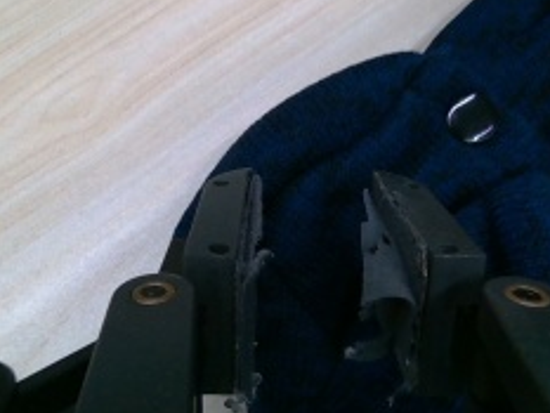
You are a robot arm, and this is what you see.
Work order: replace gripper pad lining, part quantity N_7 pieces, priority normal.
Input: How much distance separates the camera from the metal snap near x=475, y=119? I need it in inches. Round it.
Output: 5 in
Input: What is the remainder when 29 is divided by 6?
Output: The remainder is 5
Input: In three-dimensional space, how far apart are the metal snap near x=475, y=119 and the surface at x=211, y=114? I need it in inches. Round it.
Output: 3 in
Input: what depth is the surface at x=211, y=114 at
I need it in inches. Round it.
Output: 6 in
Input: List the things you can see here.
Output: Gripper jaws, navy fabric, a shiny round fastener, a pale wood-grain surface
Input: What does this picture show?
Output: A dark gripper with two worn jaws is positioned over navy blue fabric lying on a pale wood-grain surface.
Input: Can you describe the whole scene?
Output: Two dark gripper jaws reach in from the bottom of the view, and their inner padding looks torn and peeling. Beneath them is a piece of dark blue fabric with a small shiny round fastener on it. The fabric rests on a light surface with a wood-grain pattern.
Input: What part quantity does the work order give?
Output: The work order gives a part quantity of N_7 pieces.
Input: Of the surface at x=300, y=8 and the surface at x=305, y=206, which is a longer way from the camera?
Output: the surface at x=300, y=8
